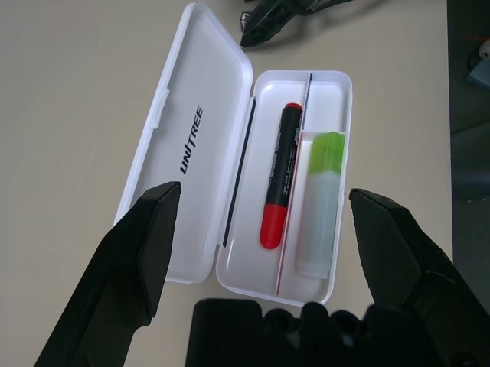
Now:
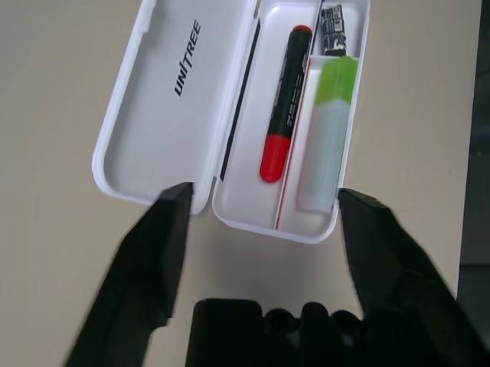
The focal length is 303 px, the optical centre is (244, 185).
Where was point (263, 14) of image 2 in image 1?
[258, 91]
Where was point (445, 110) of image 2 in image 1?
[427, 178]
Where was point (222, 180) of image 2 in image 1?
[225, 246]
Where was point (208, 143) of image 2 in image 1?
[211, 213]
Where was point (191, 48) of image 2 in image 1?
[195, 130]
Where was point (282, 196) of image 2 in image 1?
[281, 263]
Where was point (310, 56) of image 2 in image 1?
[302, 130]
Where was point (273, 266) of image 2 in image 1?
hidden
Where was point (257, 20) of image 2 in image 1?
[253, 98]
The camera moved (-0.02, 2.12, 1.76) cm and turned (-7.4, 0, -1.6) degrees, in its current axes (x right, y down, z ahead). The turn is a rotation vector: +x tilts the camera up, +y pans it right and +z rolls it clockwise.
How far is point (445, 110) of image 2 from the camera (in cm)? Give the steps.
Match in image 1: (427, 178)
Lens distortion: small
With the camera's turn undone = (427, 178) rotated by (7.4, 0, 1.6) degrees = (430, 144)
Parallax in y = 144 - 110 = 34 px
Pixels from centre = 144 - 185 = -41 px
Depth = (focal length * move down - pixels from centre * move ahead) / parallax = (303 * 2.12 - (-41) * 1.76) / 34 = (642.36 - (-72.16)) / 34 = 714.52 / 34 = 21.0 cm
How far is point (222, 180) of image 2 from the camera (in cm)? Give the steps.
Match in image 1: (225, 246)
Lens distortion: small
With the camera's turn undone = (225, 246) rotated by (7.4, 0, 1.6) degrees = (224, 206)
Parallax in y = 206 - 180 = 26 px
Pixels from centre = 206 - 185 = 21 px
Depth = (focal length * move down - pixels from centre * move ahead) / parallax = (303 * 2.12 - 21 * 1.76) / 26 = (642.36 - 36.96) / 26 = 605.4 / 26 = 23.3 cm
